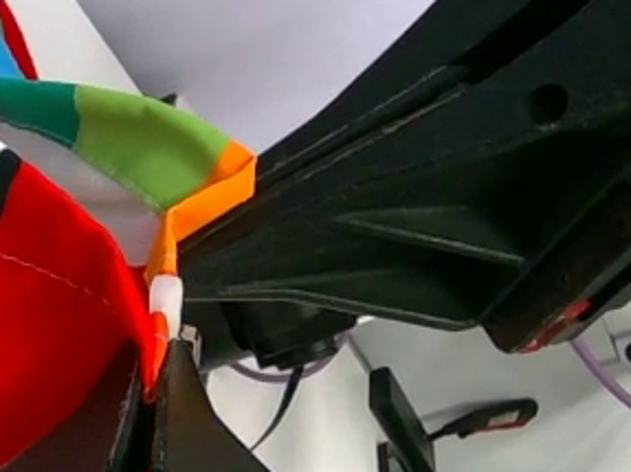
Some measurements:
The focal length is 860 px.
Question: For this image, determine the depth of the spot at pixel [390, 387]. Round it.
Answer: 104 cm

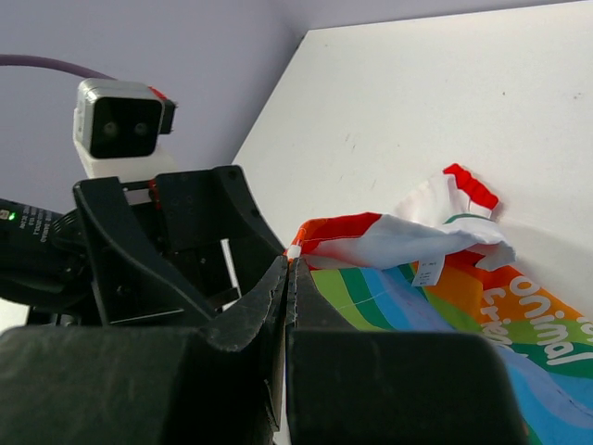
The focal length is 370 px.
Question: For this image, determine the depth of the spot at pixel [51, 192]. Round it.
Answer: 63 cm

